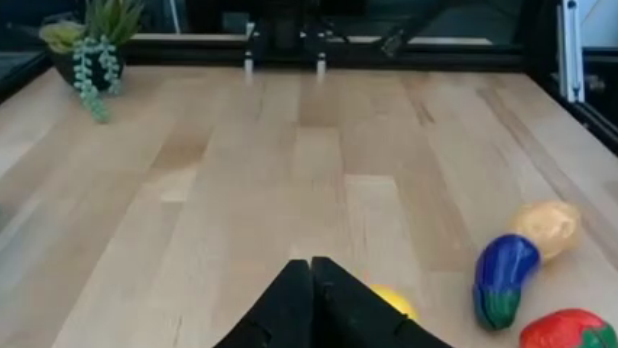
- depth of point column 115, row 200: 39.6 cm.
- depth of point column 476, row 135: 53.8 cm.
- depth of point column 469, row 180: 45.4 cm.
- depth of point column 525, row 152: 50.9 cm.
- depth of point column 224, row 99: 60.0 cm.
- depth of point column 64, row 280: 31.0 cm.
